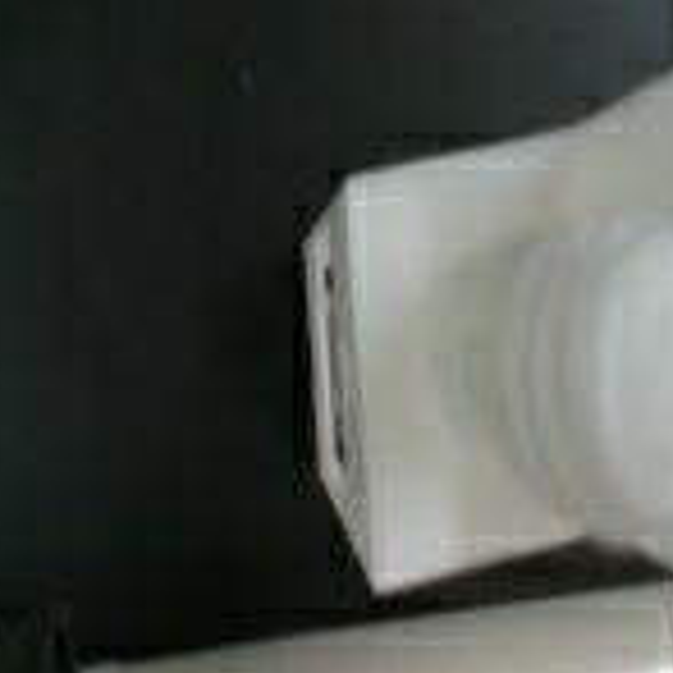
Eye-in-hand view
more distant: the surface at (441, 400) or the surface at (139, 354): surface at (139, 354)
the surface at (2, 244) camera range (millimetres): 153
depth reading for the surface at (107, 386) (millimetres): 157
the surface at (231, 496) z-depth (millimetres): 161
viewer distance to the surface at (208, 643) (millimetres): 161
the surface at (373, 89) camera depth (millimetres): 160
